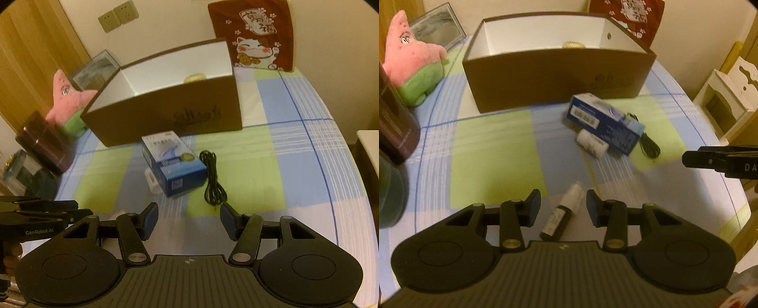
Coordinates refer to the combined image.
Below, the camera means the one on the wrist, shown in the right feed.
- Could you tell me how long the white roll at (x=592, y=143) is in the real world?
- 52 millimetres
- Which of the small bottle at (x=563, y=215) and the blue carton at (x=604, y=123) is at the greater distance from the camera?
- The blue carton
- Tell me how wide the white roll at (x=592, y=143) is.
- 28 millimetres
